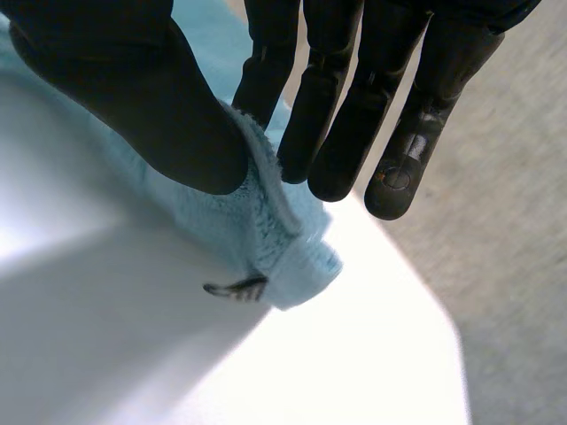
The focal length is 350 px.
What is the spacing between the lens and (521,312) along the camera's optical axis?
0.61 m

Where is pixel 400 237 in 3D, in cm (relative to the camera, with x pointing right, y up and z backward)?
(22.5, -5.3, -65.7)

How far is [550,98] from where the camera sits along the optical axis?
1.718ft

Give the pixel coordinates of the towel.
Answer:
(275, 240)

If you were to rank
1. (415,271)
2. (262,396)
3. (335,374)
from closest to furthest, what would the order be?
(262,396), (335,374), (415,271)

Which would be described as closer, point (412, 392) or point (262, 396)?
point (262, 396)

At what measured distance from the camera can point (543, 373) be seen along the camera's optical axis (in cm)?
61.6

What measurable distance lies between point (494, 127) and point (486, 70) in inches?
3.54

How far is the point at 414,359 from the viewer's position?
0.46 metres

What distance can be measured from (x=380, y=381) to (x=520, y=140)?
44.2 centimetres

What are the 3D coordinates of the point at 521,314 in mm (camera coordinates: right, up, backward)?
(424, -185, -608)

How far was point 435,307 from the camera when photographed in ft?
2.08

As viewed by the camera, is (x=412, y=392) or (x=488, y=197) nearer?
(x=412, y=392)

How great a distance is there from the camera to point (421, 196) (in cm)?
62.5

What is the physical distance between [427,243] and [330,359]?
39.6 cm

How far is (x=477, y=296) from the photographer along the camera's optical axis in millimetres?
628

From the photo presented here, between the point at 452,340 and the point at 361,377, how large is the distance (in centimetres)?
36.3

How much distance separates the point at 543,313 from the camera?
1.951ft
